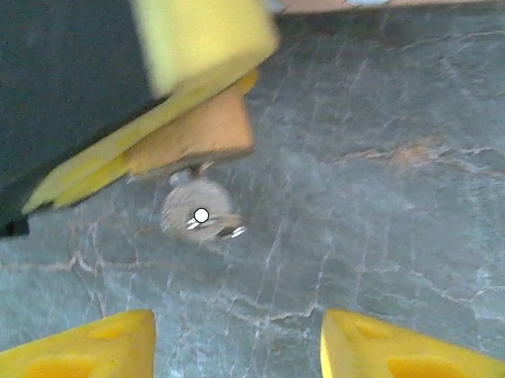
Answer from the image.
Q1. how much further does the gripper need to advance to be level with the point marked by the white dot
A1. 2.0 cm

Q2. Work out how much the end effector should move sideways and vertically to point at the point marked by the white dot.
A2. 0.9 cm to the left, 1.6 cm up

